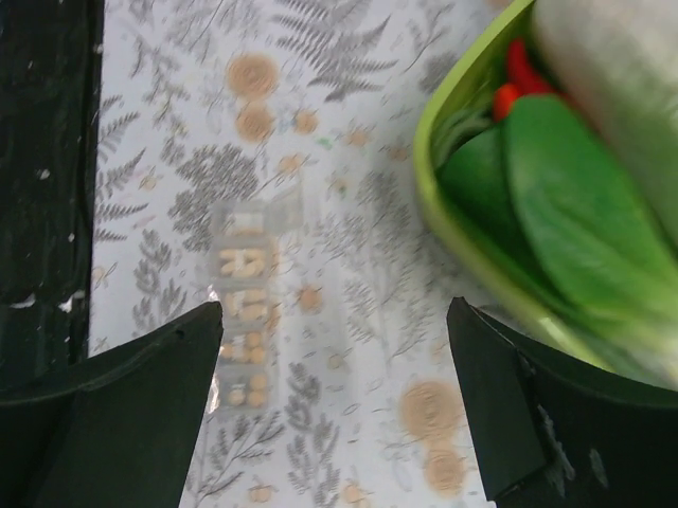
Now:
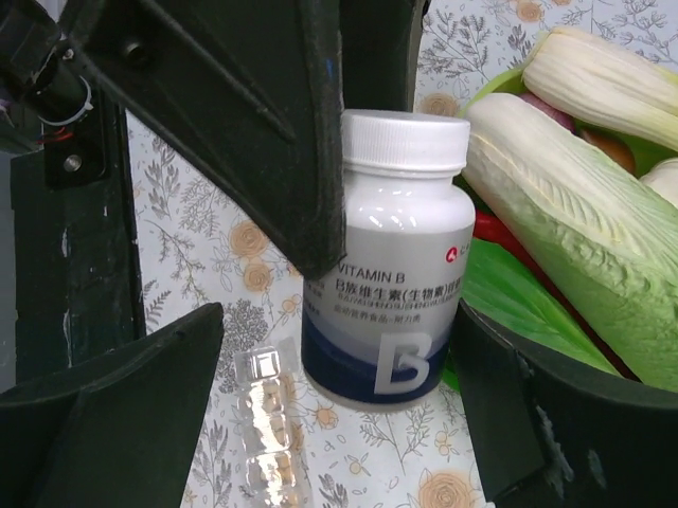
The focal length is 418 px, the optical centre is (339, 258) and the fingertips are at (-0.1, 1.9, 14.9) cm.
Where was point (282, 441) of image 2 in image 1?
[256, 316]
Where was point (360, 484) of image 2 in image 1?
[338, 380]
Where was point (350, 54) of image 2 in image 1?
out of view
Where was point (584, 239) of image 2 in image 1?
out of view
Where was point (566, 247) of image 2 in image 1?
[674, 124]
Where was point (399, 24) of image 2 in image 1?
out of view
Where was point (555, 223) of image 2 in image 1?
[669, 92]
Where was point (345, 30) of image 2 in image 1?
out of view
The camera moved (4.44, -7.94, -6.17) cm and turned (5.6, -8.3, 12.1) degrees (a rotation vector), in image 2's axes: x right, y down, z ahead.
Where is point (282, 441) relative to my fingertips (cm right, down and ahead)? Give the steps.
Match in image 1: (256, 316)
Lens distortion: small
With the camera's turn undone = (256, 316) rotated by (-5.6, 8.3, -12.1) degrees = (334, 367)
Parallax in y = 367 − 441 = -74 px
Pixels from centre = 367 − 258 = 109 px
Depth = (focal length × move down − pixels from centre × move ahead) / parallax = (418 × (-7.94) − 109 × (-6.17)) / (-74) = (-3318.92 − (-672.53)) / (-74) = -2646.39 / (-74) = 35.8 cm
Right of the camera = (x − centre x) × depth / focal length = (282 − 339) × 35.8 / 418 = -4.9 cm
Down from the camera = (y − centre y) × depth / focal length = (441 − 258) × 35.8 / 418 = 15.7 cm
Offset = (right, down, depth) − fingertips = (-4.9, 15.7, 35.8) − (-0.1, 1.9, 14.9) = (-4.8, 13.8, 20.9) cm
Between the fingers? no
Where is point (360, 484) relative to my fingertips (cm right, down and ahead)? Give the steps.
Match in image 1: (338, 380)
Lens distortion: small
With the camera's turn undone = (338, 380) rotated by (-5.6, 8.3, -12.1) degrees = (431, 419)
Parallax in x = 431 − 360 = 71 px
Pixels from centre = 431 − 339 = 92 px
Depth = (focal length × move right − pixels from centre × move ahead) / parallax = (418 × 4.44 − 92 × (-6.17)) / 71 = (1855.92 − (-567.64)) / 71 = 2423.56 / 71 = 34.1 cm
Right of the camera ≈ 1.8 cm
Down from the camera ≈ 18.6 cm
Offset = (right, down, depth) − fingertips = (1.8, 18.6, 34.1) − (-0.1, 1.9, 14.9) = (1.9, 16.7, 19.2) cm
Between the fingers? no
